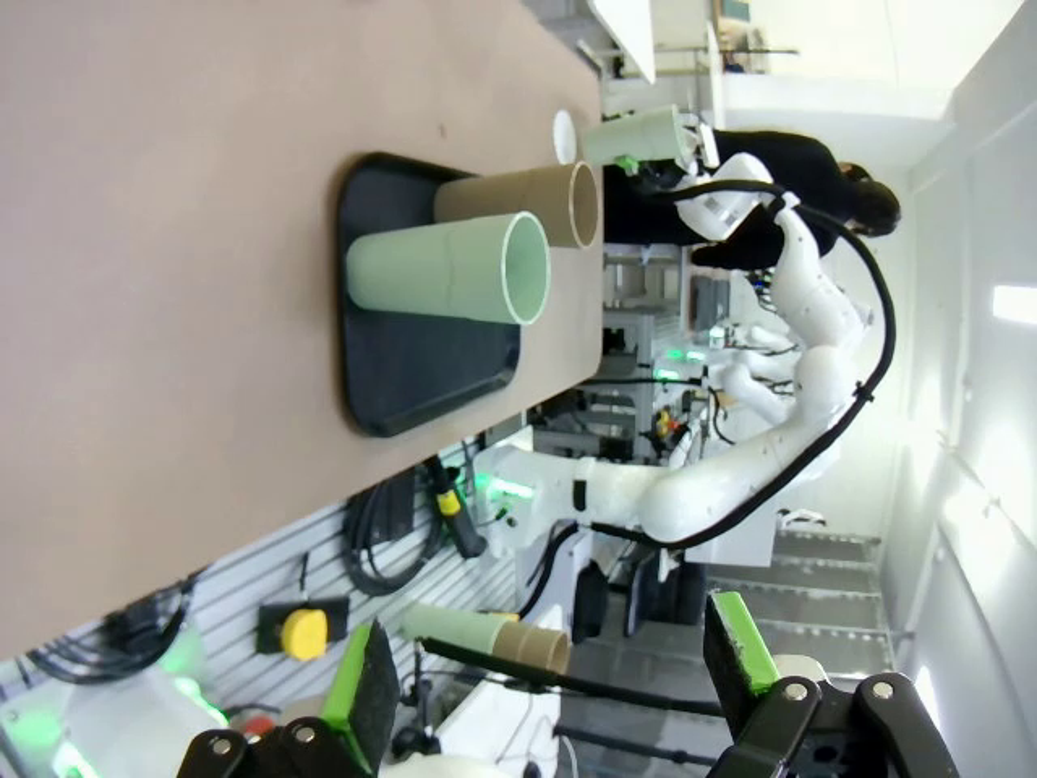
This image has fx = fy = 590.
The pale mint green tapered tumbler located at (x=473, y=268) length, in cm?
Approx. 17.1 centimeters
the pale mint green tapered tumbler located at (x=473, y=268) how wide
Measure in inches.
Approx. 2.8 inches
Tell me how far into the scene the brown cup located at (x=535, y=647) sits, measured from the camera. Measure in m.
Approx. 0.788 meters
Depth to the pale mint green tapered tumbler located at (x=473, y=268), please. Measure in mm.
Approx. 417 millimeters
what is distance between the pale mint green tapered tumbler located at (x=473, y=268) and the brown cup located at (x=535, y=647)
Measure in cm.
Approx. 58.2 centimeters
